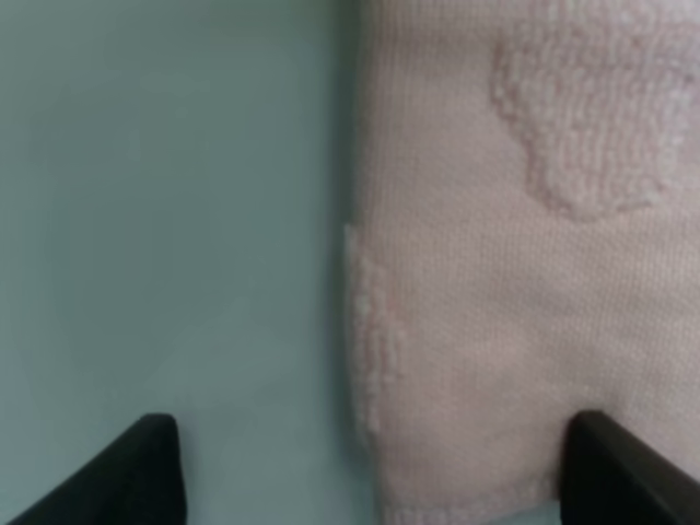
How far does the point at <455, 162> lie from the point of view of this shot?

roughly 0.101 m

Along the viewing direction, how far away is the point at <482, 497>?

roughly 0.118 m

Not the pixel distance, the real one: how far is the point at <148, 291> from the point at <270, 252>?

roughly 0.023 m

